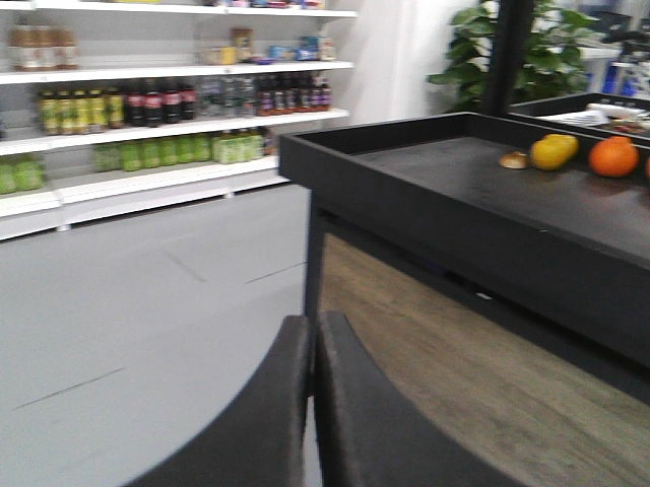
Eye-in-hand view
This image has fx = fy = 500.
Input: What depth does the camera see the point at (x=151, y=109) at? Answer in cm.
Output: 257.8 cm
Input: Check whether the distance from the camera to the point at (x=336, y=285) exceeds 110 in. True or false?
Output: false
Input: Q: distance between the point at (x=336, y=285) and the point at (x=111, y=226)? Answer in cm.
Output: 161.8 cm
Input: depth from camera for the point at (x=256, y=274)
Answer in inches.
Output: 81.3 in
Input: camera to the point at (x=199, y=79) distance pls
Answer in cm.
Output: 291.0 cm
